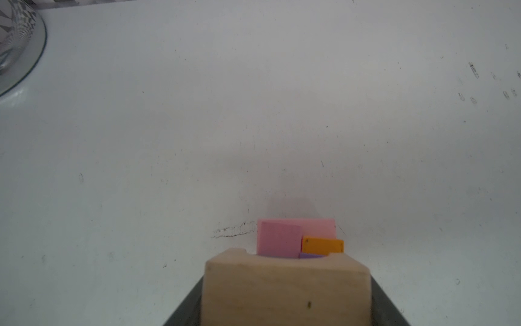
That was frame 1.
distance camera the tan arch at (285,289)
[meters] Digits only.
0.07

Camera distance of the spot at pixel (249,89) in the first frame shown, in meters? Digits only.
0.22

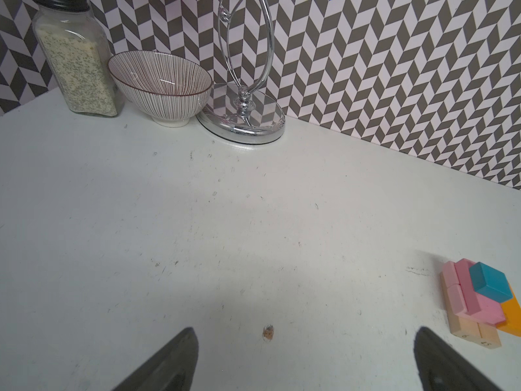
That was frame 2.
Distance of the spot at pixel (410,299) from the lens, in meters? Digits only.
0.22

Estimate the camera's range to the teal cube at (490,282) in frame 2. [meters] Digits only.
0.18

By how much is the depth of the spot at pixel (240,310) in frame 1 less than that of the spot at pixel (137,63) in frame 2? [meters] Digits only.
0.27

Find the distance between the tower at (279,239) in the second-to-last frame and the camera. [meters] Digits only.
0.14

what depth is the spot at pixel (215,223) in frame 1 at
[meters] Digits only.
0.18

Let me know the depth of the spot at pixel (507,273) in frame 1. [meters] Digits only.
0.16

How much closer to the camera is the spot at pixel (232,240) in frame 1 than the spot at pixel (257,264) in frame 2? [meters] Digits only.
0.05

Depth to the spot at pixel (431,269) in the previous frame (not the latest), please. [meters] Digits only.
0.16

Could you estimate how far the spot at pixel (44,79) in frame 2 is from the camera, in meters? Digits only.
0.44

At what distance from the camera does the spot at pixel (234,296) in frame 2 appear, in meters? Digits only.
0.20

